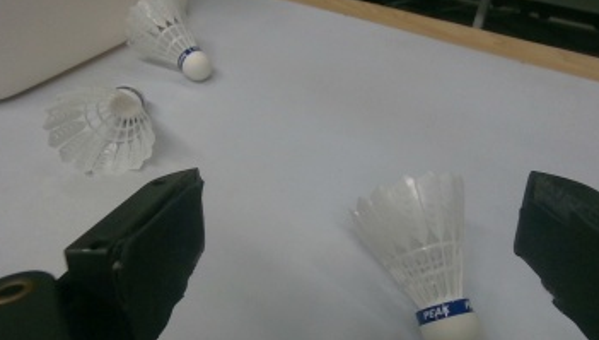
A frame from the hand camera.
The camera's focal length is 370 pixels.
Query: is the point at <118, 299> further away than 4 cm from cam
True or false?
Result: true
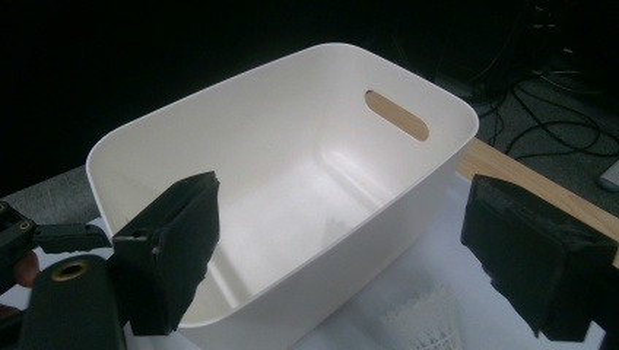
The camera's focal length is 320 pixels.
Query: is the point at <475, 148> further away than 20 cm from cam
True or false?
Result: true
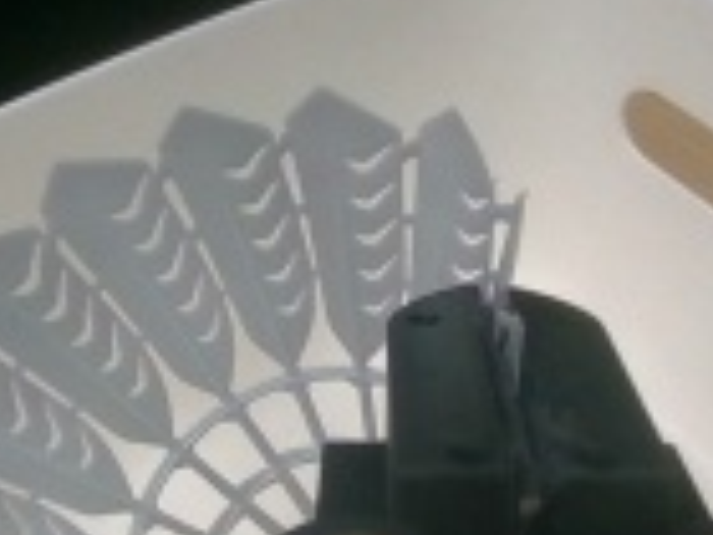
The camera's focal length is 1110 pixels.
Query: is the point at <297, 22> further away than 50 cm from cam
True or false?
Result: false
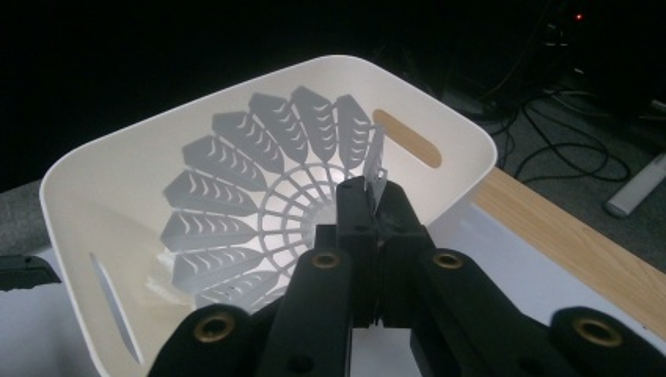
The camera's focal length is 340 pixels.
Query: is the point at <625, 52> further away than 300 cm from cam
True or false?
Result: false
